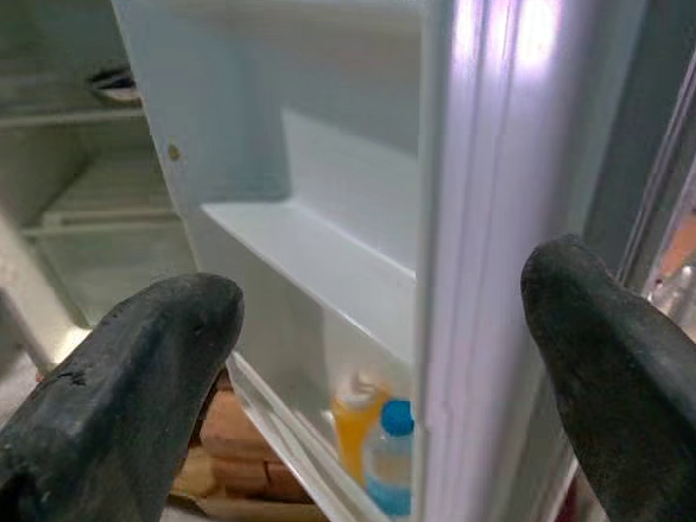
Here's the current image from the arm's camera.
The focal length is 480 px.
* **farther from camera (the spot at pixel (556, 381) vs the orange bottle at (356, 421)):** the orange bottle at (356, 421)
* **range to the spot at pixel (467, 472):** 35.3 cm
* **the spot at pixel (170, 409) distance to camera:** 7.3 cm
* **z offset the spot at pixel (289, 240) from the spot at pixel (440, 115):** 24.3 cm
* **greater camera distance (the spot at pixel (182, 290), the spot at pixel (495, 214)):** the spot at pixel (495, 214)
